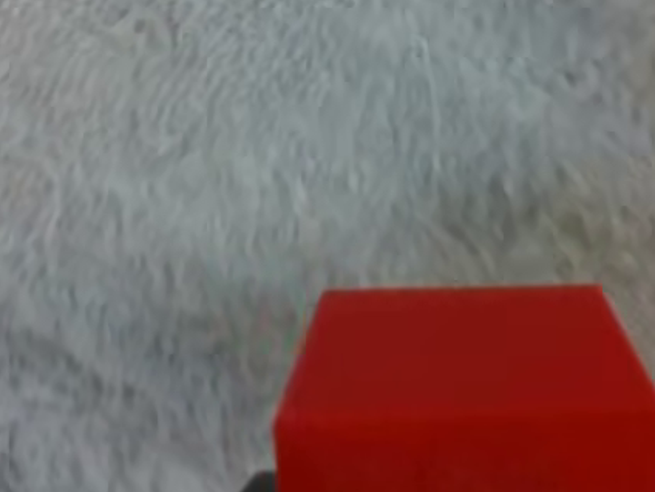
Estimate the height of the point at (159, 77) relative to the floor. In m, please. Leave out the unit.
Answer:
0.000
